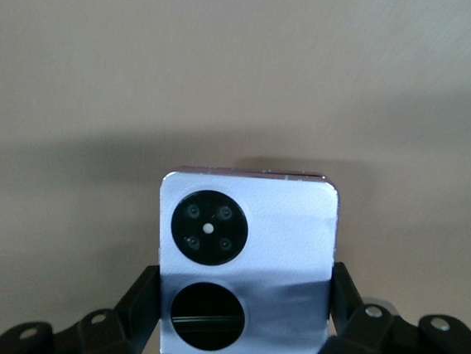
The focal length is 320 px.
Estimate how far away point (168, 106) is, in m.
0.176
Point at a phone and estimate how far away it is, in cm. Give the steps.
Location: (249, 237)
Opposite edges: (159, 259), (332, 263)
Span in the image = sqrt((332 - 159)^2 + (263 - 259)^2) = 173 px
Physical span ≈ 7.0 cm
Distance = focal length * physical span / span in the image = 320 * 7.0 / 173 = 12.9 cm
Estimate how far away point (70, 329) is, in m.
0.109
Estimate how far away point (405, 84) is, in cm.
16.6
